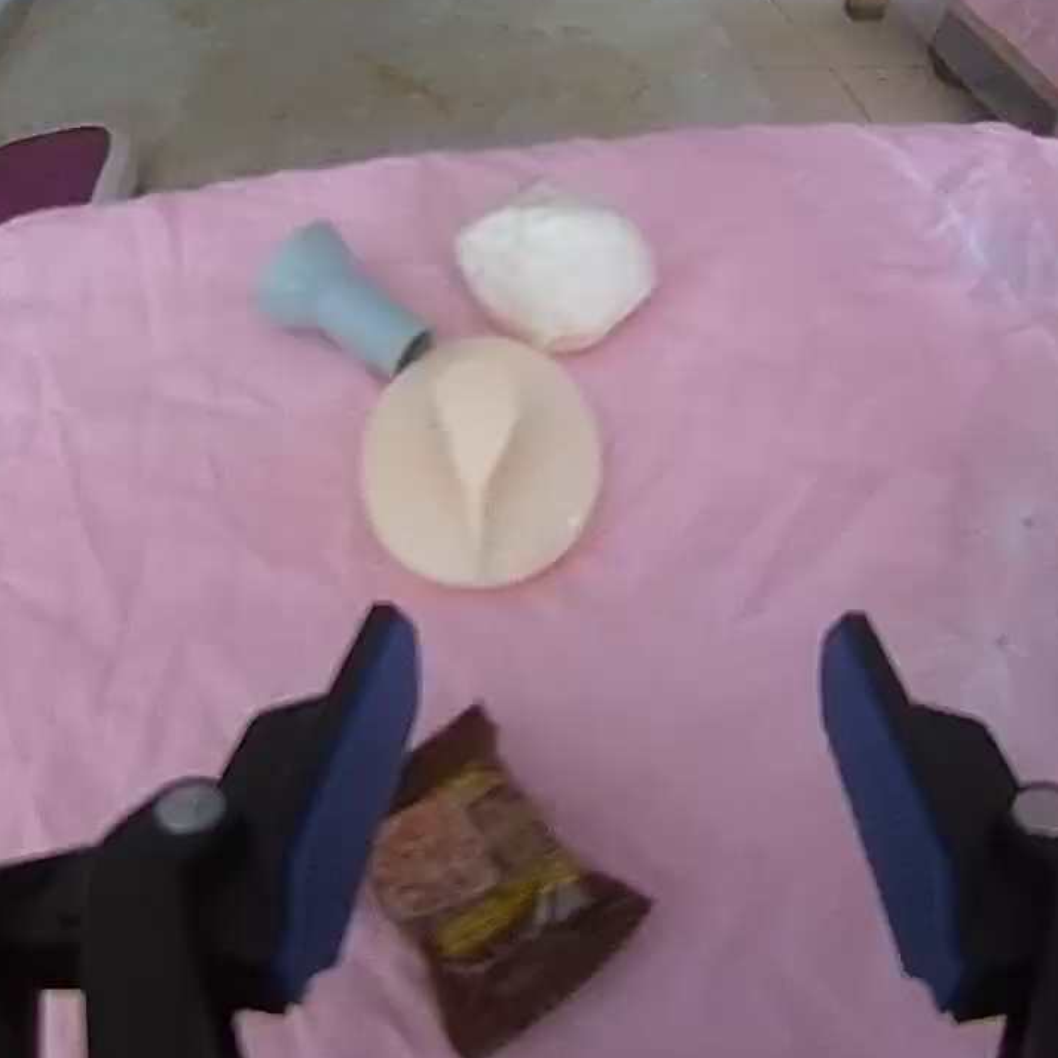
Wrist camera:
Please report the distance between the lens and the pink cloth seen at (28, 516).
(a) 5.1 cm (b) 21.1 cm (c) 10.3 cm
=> (b)
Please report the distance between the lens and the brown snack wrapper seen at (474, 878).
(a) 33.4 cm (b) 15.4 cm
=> (b)
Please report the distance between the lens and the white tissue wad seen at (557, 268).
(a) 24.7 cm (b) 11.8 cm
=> (a)
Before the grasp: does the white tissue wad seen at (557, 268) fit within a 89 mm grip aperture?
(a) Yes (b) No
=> (a)
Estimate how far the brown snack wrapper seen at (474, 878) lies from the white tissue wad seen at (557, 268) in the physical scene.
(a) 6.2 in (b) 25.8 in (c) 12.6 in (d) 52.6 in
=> (a)
